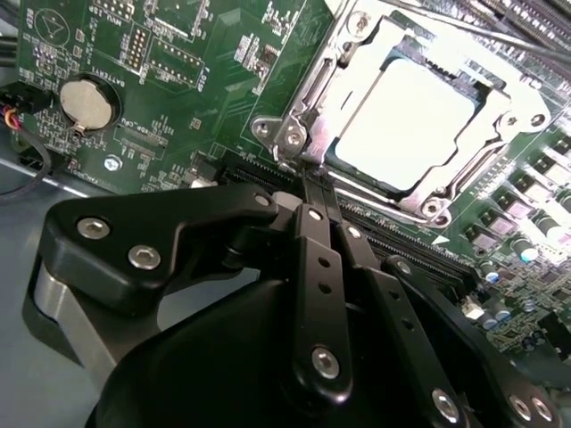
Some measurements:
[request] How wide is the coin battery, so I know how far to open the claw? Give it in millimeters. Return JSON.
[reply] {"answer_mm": 23}
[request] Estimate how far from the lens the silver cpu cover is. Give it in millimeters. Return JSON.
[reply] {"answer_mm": 125}
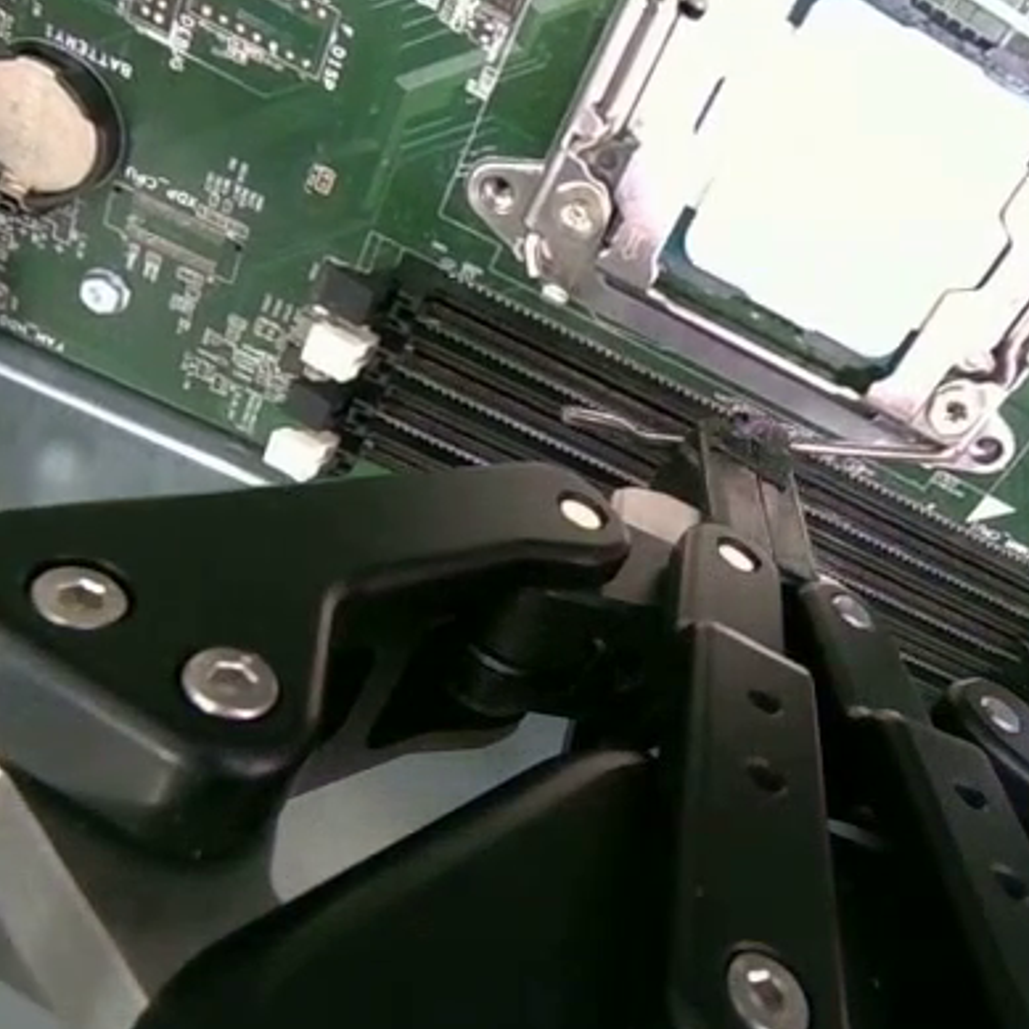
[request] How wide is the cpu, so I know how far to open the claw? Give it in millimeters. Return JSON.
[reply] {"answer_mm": 43}
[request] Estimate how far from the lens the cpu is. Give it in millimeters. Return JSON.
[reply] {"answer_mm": 151}
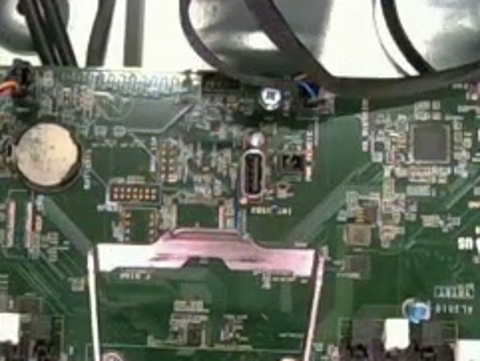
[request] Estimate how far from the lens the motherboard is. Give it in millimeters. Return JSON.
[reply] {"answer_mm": 251}
